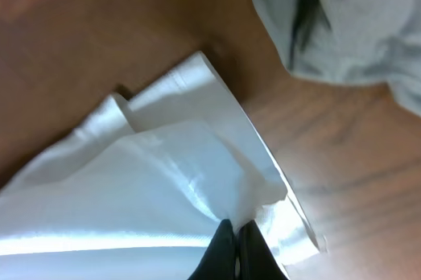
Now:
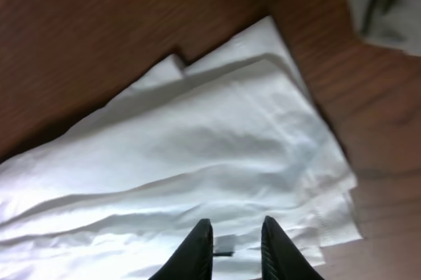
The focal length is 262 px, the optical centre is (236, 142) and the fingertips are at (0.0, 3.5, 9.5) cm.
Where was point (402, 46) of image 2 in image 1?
[321, 78]
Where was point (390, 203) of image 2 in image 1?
[338, 214]
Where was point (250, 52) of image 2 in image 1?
[188, 85]
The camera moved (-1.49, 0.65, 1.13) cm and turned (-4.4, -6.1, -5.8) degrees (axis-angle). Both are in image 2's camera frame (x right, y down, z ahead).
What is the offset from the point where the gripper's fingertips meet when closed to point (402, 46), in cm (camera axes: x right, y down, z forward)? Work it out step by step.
Match in image 1: (321, 78)
Lens distortion: small
Corrected for the turn = (321, 78) rotated by (4.4, 6.1, 5.8) degrees = (363, 64)
Parallax in x = 363 - 402 = -39 px
Pixels from centre = 363 - 236 = 127 px
Depth = (focal length × move right - pixels from centre × move ahead) / parallax = (262 × (-1.49) - 127 × 1.13) / (-39) = (-390.38 - 143.51) / (-39) = -533.89 / (-39) = 13.7 cm
Right of the camera = (x - centre x) × depth / focal length = (402 - 236) × 13.7 / 262 = 8.7 cm
Down from the camera = (y - centre y) × depth / focal length = (46 - 142) × 13.7 / 262 = -5.0 cm
Offset = (right, down, depth) - fingertips = (8.7, -5.0, 13.7) - (0.0, 3.5, 9.5) = (8.7, -8.5, 4.2) cm
Would the fingertips close on that exact spot? no
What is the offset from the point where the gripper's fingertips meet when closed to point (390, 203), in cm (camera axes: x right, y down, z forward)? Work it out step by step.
Match in image 1: (338, 214)
Lens distortion: small
Corrected for the turn = (338, 214) rotated by (4.4, 6.1, 5.8) degrees = (362, 207)
Parallax in x = 362 - 390 = -28 px
Pixels from centre = 362 - 236 = 126 px
Depth = (focal length × move right - pixels from centre × move ahead) / parallax = (262 × (-1.49) - 126 × 1.13) / (-28) = (-390.38 - 142.38) / (-28) = -532.76 / (-28) = 19.0 cm
Right of the camera = (x - centre x) × depth / focal length = (390 - 236) × 19.0 / 262 = 11.2 cm
Down from the camera = (y - centre y) × depth / focal length = (203 - 142) × 19.0 / 262 = 4.4 cm
Offset = (right, down, depth) - fingertips = (11.2, 4.4, 19.0) - (0.0, 3.5, 9.5) = (11.2, 0.9, 9.5) cm
Would the fingertips close on that exact spot? no
